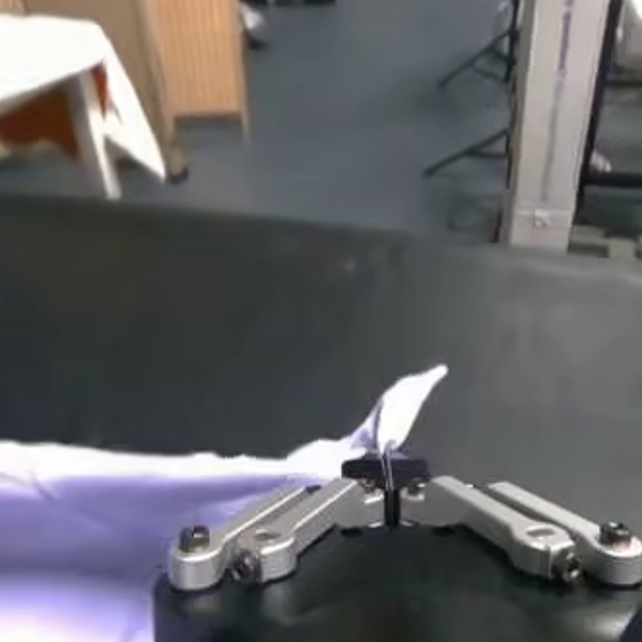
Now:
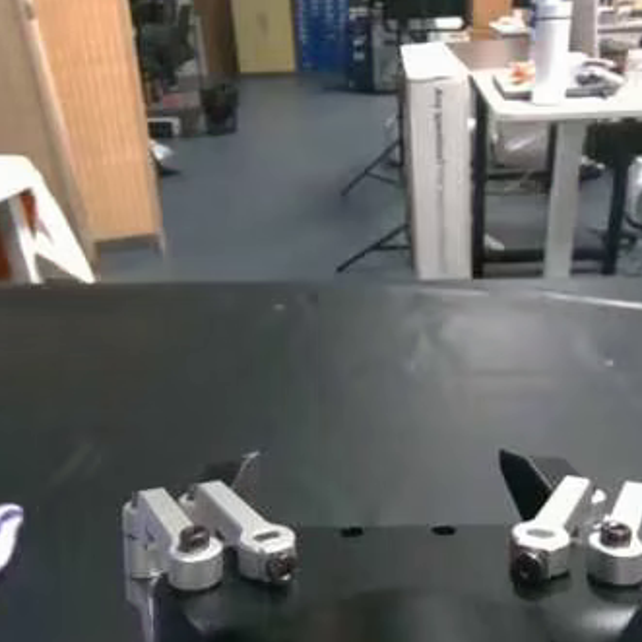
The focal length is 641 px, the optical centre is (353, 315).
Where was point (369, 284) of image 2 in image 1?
[463, 245]
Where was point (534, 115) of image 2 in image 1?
out of view
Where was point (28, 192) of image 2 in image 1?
[99, 67]
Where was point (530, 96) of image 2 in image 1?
out of view
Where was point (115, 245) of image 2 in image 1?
[196, 122]
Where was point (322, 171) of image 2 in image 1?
[422, 57]
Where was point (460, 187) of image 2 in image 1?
[580, 104]
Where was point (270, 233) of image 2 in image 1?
[358, 123]
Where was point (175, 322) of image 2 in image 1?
[225, 269]
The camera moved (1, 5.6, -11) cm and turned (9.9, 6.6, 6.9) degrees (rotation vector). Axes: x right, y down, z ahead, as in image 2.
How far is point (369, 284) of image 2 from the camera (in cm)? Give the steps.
Same point in image 1: (463, 245)
Lens distortion: small
Without the rotation = (463, 245) rotated by (-9.9, -6.6, -6.9) degrees = (385, 348)
Parallax in y = 348 - 284 = 64 px
Pixels from centre = 348 - 315 = 33 px
Depth = (focal length * move down - pixels from centre * move ahead) / parallax = (641 * 5.6 - 33 * (-11)) / 64 = (3589.6 - (-363)) / 64 = 3952.6 / 64 = 61.8 cm
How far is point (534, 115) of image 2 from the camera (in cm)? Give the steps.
Same point in image 1: out of view, so can't triangulate
Estimated depth ~ 124.6 cm
